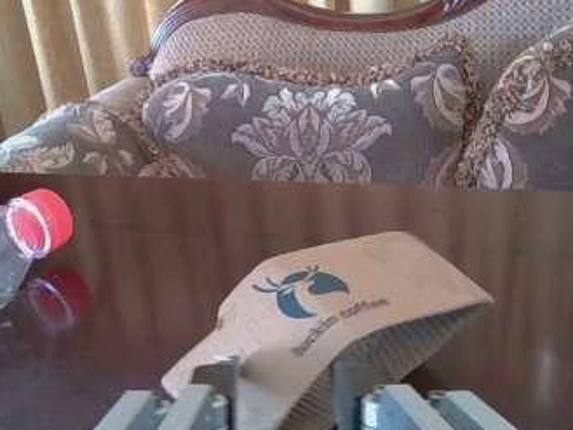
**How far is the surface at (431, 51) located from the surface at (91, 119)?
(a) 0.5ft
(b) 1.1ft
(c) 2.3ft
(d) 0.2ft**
c

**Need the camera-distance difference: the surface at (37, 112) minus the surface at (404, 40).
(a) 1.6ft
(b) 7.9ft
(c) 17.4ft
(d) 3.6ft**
d

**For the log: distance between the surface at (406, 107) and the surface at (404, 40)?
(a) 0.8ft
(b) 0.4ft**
a

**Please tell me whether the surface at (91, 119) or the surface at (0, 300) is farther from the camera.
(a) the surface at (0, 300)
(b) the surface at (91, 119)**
b

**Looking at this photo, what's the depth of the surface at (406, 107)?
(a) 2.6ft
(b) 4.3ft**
b

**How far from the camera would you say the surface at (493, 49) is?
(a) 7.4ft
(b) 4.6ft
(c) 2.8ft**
b

